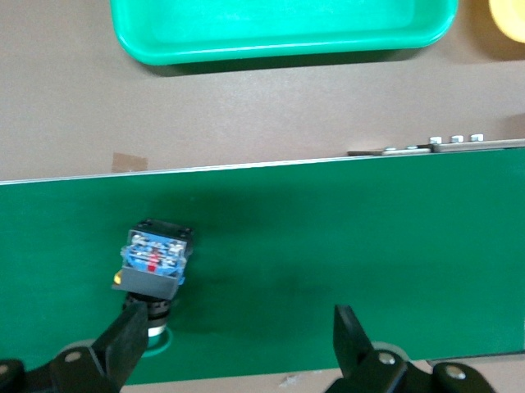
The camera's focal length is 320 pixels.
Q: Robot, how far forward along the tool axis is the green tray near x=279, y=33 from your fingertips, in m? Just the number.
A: 0.111
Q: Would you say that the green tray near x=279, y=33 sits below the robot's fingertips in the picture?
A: no
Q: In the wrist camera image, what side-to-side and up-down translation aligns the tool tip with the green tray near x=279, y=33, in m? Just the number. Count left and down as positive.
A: (-0.024, -0.180)
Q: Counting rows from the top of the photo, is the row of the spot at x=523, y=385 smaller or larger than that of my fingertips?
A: larger
